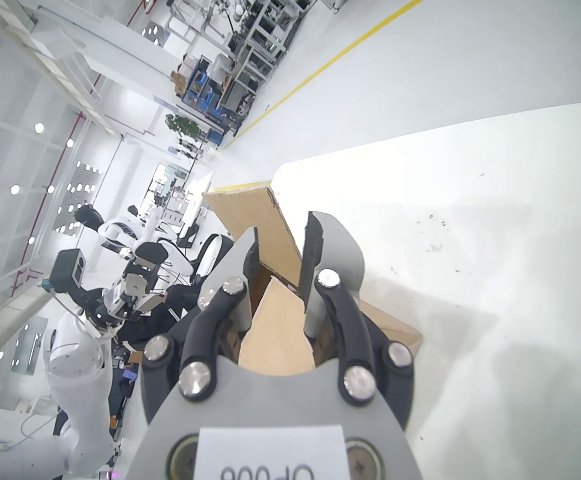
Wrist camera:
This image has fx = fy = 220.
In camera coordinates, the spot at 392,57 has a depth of one hundred forty-two centimetres.
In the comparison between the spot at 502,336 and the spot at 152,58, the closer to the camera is the spot at 502,336.
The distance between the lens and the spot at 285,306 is twenty-four centimetres.
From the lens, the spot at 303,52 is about three hundred ten centimetres away.
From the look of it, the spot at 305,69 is two hundred eighty centimetres from the camera.
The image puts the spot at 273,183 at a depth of eighty-one centimetres.
